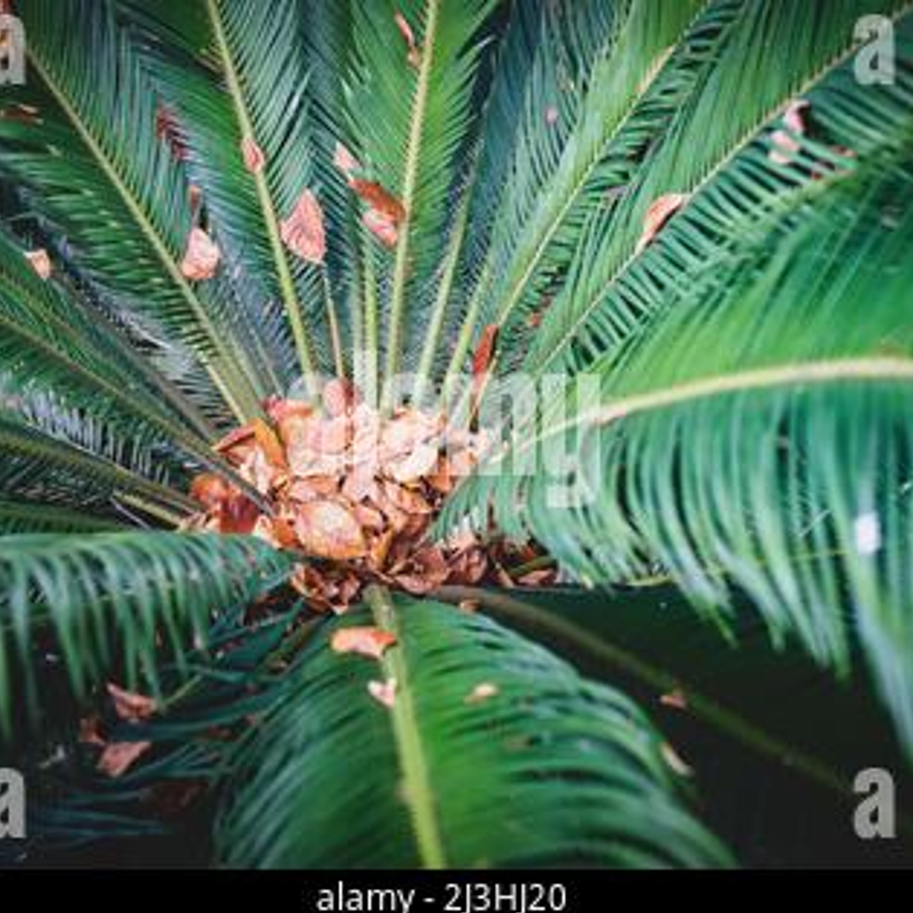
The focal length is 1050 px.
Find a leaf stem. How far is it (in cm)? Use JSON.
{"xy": [410, 740], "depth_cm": 58.4}
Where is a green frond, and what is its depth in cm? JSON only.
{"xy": [456, 763], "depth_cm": 56.1}
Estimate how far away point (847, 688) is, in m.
0.619
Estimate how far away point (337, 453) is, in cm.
100.2
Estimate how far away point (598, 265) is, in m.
0.894
